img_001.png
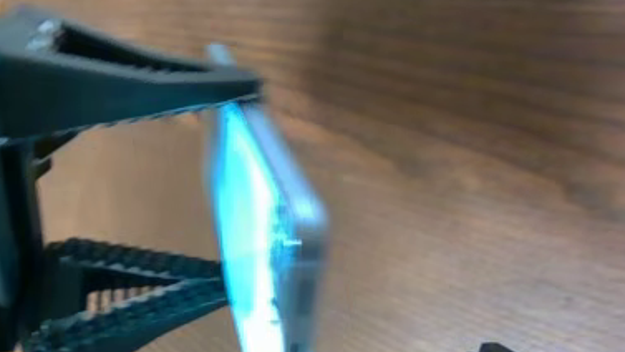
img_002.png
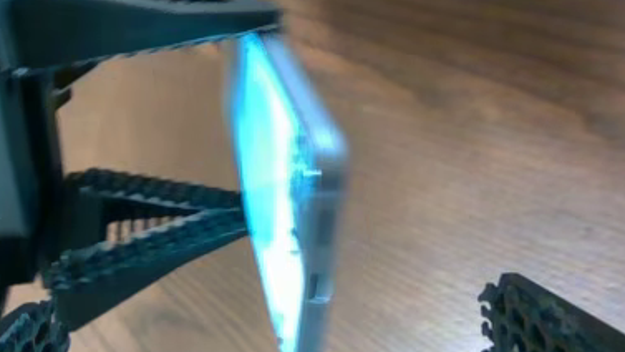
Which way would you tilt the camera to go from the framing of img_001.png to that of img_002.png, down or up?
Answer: Down
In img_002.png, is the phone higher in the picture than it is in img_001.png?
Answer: Yes
